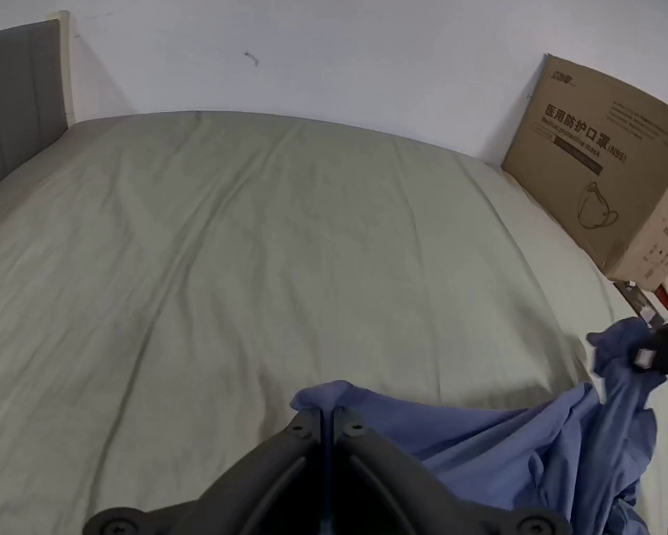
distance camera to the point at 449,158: 82.9 cm
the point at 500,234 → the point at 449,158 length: 41.7 cm
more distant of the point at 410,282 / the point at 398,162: the point at 398,162
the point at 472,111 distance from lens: 85.2 cm
